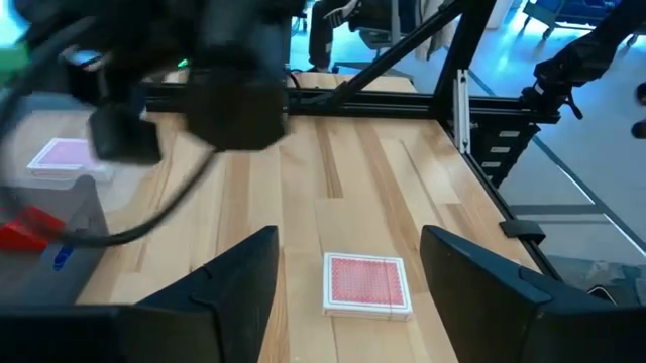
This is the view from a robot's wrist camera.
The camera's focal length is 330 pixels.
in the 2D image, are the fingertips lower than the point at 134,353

no

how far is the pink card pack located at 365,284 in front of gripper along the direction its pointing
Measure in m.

0.193

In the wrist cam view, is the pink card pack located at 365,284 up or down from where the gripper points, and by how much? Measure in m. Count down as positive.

0.163

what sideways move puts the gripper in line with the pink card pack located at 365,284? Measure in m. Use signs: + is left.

-0.032

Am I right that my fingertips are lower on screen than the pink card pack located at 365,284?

no

